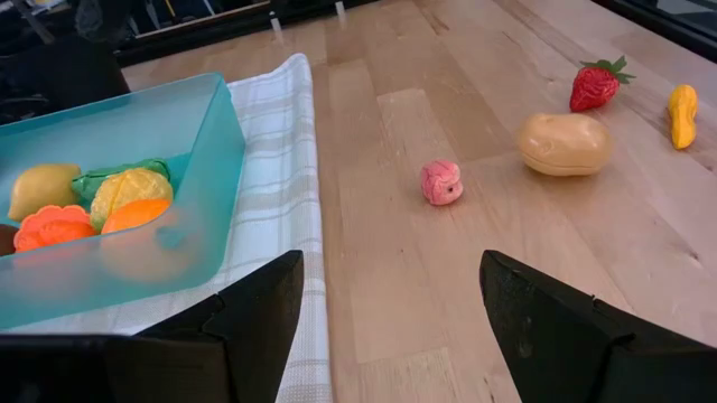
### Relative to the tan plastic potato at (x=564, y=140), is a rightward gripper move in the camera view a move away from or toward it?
toward

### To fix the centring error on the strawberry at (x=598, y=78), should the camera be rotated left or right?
right

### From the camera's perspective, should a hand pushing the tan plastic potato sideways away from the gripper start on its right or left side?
left

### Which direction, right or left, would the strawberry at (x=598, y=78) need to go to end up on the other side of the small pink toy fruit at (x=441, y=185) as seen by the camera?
left

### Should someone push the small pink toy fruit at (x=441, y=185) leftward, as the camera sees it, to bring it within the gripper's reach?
yes

